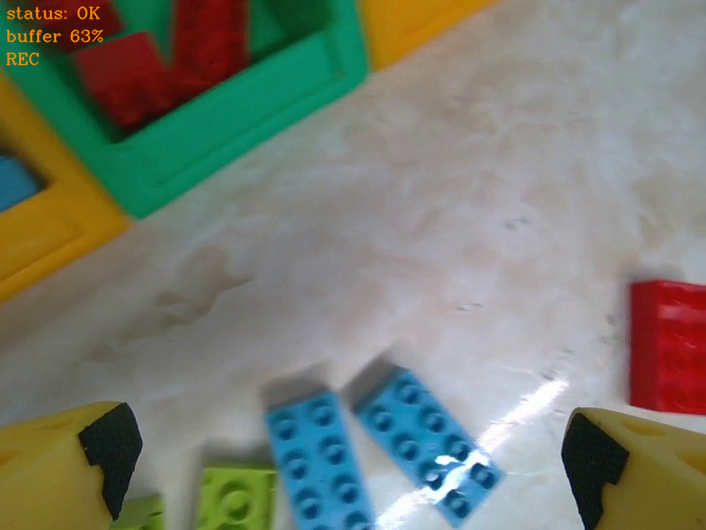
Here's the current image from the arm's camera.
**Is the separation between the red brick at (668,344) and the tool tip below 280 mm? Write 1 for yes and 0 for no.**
1

